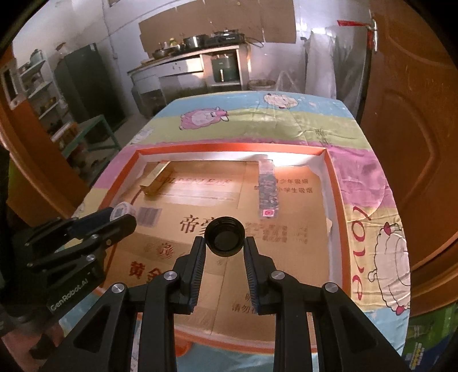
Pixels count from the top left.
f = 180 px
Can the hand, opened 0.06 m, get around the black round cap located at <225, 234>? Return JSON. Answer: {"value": true}
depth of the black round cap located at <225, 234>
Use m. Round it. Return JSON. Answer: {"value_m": 0.13}
